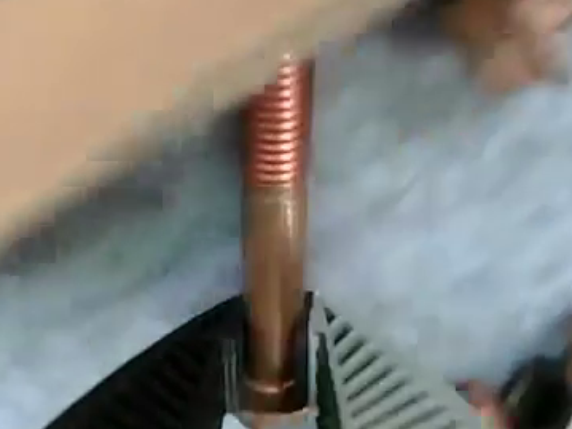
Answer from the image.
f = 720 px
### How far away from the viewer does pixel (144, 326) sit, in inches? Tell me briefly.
Looking through the camera, pixel (144, 326) is about 4.8 inches away.

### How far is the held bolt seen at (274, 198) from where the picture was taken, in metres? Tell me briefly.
In camera coordinates, the held bolt seen at (274, 198) has a depth of 0.100 metres.

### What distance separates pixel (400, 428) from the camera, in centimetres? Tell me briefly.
Looking through the camera, pixel (400, 428) is about 9.2 centimetres away.

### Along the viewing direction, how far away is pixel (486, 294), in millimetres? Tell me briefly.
In this image, the depth of pixel (486, 294) is roughly 119 millimetres.

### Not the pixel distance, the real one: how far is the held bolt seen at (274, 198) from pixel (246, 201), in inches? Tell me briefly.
Going straight from the held bolt seen at (274, 198) to pixel (246, 201) covers 0.2 inches.

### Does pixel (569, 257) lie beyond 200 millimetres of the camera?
nope

